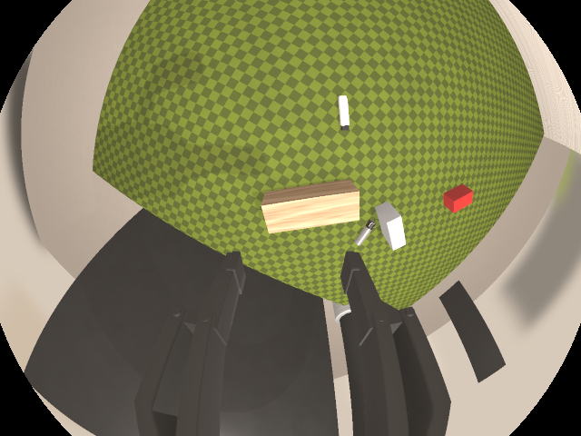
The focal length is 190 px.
The straight-line distance between the box at (391, 224) and the battery at (365, 232) is 0.06 m.
Looking through the camera, the battery at (365, 232) is about 0.32 m away.
Out of the plug at (343, 113) and the spot at pixel (101, 226), closest to the camera is the plug at (343, 113).
